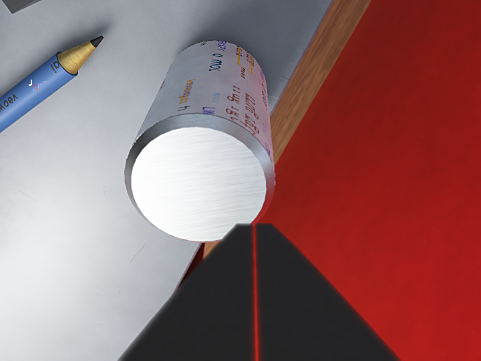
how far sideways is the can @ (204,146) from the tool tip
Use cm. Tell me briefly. 1.9 cm left or so.
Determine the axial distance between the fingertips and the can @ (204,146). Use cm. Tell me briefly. Around 8.3 cm forward.
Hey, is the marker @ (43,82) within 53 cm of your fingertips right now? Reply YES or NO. YES.
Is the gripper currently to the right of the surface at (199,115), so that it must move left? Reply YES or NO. YES.
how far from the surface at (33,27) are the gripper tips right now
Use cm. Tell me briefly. About 24.5 cm from the surface at (33,27).
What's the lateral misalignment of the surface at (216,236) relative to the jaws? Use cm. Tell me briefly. Should be 1.5 cm left.
